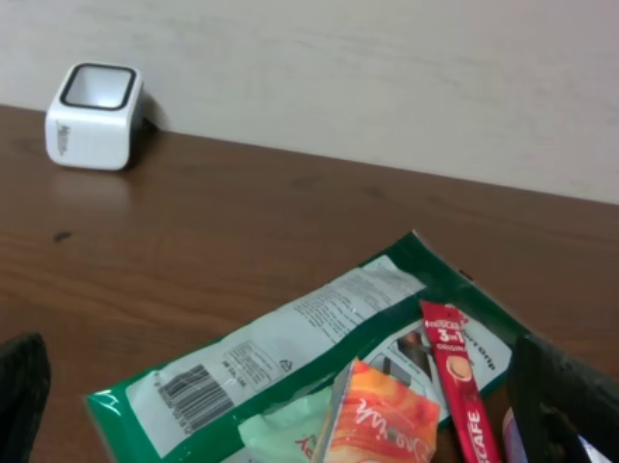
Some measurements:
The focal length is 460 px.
### How about the white barcode label at [195, 397], does it exceed 5 cm across? Return a boolean.
False

### Depth estimate for the packet at [382, 418], please. In centimetres, please. No need to be exact.
21 cm.

### Please estimate how far the packet at [382, 418] lies from the white barcode label at [195, 397]. In centimetres, please. No need to be exact.
11 cm.

